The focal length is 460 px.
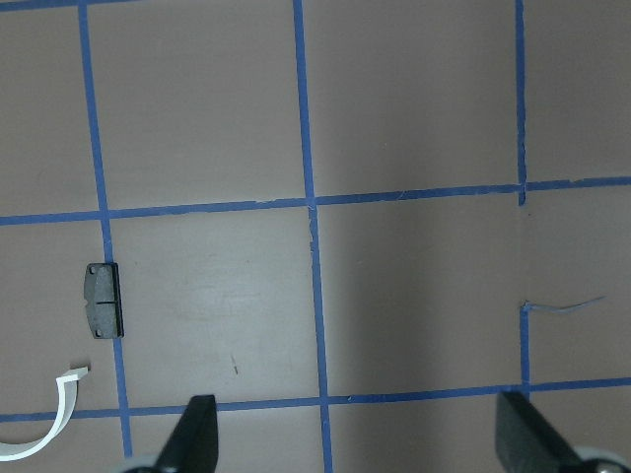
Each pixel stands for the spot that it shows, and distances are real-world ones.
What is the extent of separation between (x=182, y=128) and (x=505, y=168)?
0.367 meters

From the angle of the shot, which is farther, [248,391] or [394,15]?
[248,391]

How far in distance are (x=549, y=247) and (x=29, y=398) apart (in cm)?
63.9

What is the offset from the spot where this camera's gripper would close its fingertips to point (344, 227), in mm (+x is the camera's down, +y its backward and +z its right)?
(-70, -364, 18)

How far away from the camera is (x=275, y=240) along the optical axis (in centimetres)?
52.7

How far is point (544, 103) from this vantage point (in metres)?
0.512

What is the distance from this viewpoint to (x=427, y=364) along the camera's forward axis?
540 mm

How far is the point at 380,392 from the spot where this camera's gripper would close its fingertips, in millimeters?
407

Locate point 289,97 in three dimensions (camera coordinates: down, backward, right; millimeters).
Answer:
(-158, -511, -32)

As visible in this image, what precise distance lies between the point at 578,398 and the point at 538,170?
275 millimetres

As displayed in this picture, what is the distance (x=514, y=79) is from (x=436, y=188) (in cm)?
14.7

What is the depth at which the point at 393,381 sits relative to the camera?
1.777 ft

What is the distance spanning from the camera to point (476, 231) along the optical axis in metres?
0.525

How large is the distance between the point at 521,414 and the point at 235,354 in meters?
0.448

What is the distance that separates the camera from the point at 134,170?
51.9cm

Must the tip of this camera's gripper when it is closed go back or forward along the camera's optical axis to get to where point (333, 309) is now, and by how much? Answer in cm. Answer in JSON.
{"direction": "forward", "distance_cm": 37.3}

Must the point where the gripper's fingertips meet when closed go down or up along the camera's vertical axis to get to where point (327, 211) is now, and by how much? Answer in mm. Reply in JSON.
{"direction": "up", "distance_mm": 88}

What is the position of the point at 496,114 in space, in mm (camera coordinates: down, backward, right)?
(-139, -513, 200)

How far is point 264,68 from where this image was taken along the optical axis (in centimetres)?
50.8

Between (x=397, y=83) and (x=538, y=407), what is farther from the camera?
(x=538, y=407)

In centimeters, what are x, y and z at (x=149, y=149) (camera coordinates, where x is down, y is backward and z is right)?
(-10.1, -51.7, -19.1)

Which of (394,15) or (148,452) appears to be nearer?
(394,15)

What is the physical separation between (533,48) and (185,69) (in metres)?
0.387

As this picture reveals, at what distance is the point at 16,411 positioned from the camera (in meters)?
0.546

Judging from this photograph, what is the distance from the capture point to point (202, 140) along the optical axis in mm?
516
